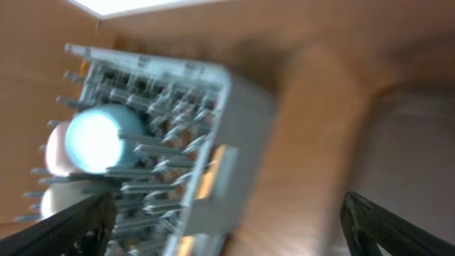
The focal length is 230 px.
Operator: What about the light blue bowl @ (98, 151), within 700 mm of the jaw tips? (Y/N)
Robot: Y
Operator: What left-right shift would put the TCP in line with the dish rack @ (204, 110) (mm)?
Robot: left: 31 mm
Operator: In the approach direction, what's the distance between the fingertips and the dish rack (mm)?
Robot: 236 mm
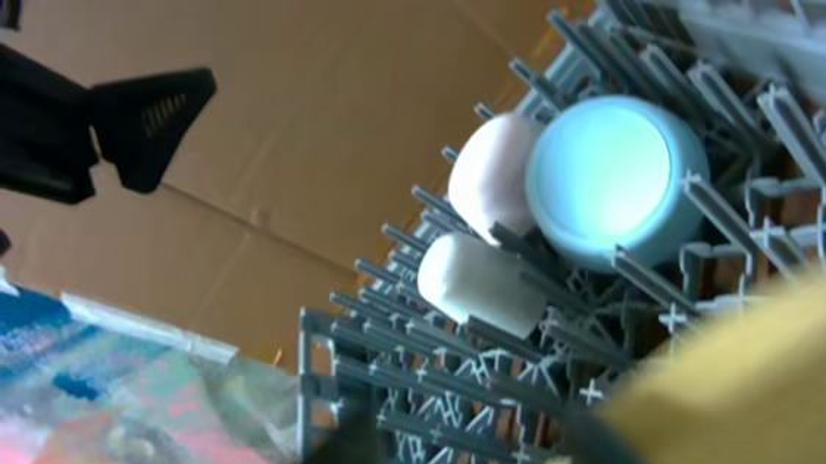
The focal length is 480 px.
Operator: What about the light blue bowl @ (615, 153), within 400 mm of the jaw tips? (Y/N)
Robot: Y
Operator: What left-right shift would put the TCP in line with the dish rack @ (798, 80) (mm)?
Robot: right: 203 mm
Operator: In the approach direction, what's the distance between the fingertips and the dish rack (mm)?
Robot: 241 mm
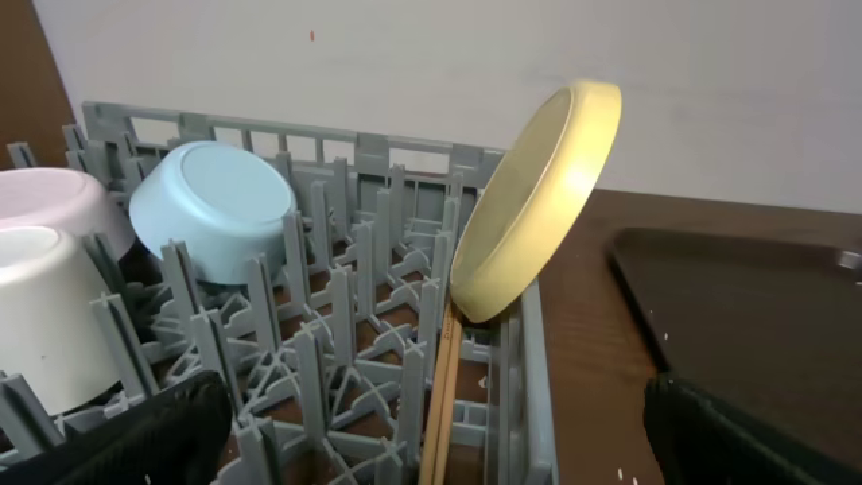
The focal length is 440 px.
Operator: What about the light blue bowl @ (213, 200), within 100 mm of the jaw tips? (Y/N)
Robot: N
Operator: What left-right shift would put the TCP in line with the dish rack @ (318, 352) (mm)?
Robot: left: 56 mm
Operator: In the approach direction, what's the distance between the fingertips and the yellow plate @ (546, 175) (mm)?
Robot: 151 mm
